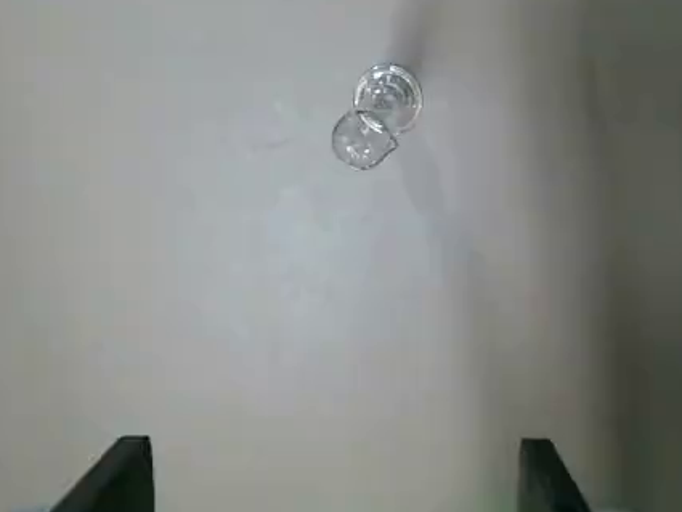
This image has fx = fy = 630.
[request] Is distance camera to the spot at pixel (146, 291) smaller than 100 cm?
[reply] Yes.
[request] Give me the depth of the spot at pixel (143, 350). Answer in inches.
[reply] 25.6
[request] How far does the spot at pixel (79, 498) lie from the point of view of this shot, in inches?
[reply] 4.5
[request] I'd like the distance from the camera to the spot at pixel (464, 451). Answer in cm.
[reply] 64.7
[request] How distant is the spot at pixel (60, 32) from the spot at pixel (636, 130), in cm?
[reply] 51.2
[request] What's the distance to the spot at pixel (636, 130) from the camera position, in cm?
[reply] 52.4
